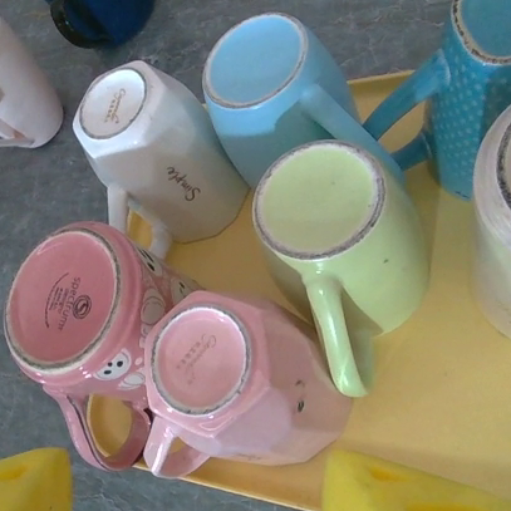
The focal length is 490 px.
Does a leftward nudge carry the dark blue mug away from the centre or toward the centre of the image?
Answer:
away from the centre
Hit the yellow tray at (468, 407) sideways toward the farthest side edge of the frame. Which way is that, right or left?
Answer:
left
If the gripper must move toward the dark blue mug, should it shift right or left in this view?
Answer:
left
